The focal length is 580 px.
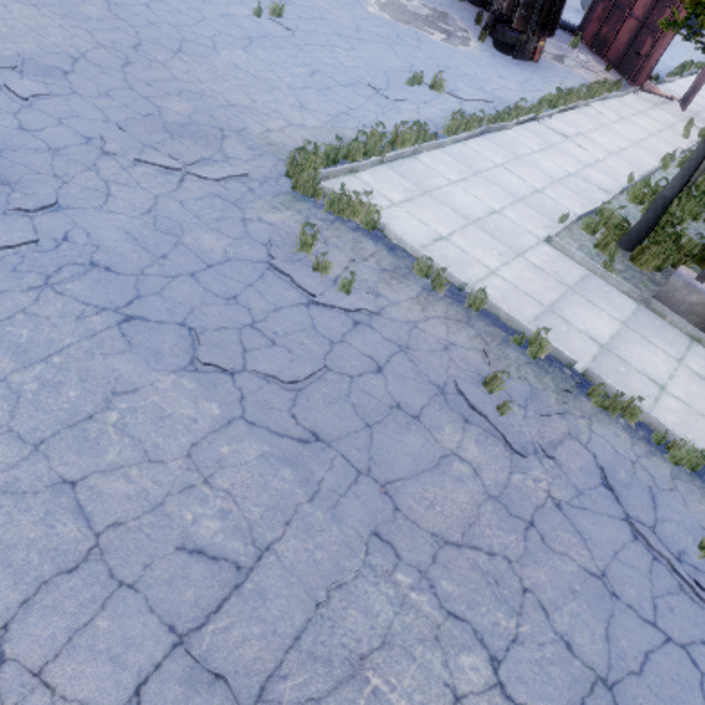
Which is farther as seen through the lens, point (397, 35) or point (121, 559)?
point (397, 35)

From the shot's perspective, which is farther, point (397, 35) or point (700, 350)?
point (397, 35)

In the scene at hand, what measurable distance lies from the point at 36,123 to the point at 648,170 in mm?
14020

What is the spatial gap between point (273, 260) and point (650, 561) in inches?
218

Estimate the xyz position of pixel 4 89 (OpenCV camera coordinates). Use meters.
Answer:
(-5.05, -3.71, 8.71)

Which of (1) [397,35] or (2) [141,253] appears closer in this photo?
(2) [141,253]

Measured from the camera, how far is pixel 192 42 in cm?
1249

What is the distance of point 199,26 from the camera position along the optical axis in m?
13.3

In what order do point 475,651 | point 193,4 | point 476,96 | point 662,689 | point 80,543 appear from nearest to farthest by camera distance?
point 80,543, point 475,651, point 662,689, point 193,4, point 476,96

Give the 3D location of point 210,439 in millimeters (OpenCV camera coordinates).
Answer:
(-1333, 827, 5226)

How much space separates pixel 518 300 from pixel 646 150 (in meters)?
11.4

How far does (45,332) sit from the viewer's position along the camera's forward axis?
553 centimetres

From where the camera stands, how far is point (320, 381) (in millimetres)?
6307

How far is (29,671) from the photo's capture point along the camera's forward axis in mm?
3331

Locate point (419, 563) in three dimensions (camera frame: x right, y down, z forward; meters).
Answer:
(0.59, 1.90, 4.96)

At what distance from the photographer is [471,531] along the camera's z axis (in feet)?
17.8

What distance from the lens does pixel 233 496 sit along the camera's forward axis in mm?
4840

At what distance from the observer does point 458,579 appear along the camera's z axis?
4.97m

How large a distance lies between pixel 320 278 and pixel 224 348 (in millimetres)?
2075

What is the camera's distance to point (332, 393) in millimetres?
6224

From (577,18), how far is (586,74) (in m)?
11.0

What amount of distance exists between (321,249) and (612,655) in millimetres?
5945

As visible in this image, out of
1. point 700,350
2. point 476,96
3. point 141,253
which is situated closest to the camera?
point 141,253
